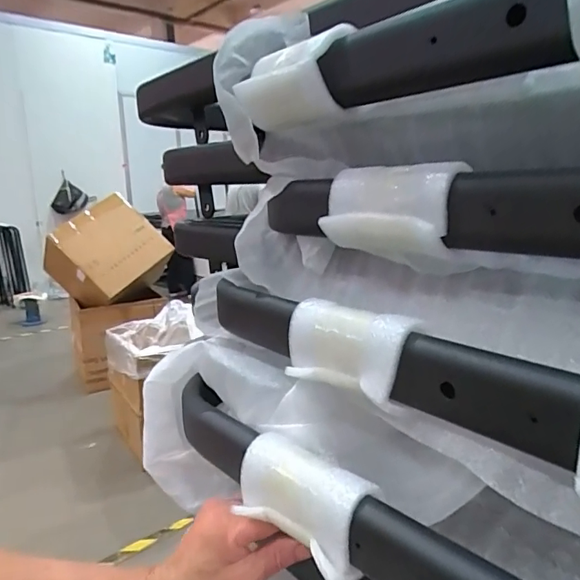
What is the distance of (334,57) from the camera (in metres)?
0.275

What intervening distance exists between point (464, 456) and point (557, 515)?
4.3 cm

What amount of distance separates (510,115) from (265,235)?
23.3cm

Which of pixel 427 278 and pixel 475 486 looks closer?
pixel 475 486

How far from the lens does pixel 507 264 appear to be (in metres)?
0.261

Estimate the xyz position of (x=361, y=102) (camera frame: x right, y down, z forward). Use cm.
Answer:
(4.2, -11.1, 28.4)

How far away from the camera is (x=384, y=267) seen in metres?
0.330

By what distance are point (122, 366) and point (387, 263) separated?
7.814ft

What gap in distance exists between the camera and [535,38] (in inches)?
7.70

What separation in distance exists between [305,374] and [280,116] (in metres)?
0.177

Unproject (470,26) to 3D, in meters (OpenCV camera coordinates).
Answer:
(0.079, -0.115, 0.209)

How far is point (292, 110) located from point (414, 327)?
17.0 centimetres

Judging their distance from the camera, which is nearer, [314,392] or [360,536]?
[360,536]

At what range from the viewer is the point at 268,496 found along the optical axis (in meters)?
0.287

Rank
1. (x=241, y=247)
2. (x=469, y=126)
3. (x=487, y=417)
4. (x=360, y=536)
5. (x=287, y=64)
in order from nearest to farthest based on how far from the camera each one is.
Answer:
(x=487, y=417) < (x=360, y=536) < (x=469, y=126) < (x=287, y=64) < (x=241, y=247)

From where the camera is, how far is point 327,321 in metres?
0.289

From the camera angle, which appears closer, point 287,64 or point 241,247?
point 287,64

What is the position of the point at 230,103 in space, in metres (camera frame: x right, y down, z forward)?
(-0.042, -0.133, 0.340)

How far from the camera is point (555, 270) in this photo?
9.61 inches

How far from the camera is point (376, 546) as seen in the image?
0.233 meters

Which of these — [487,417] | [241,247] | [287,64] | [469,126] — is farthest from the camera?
[241,247]

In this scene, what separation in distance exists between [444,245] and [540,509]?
0.131m

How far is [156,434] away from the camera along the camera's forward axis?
377 millimetres
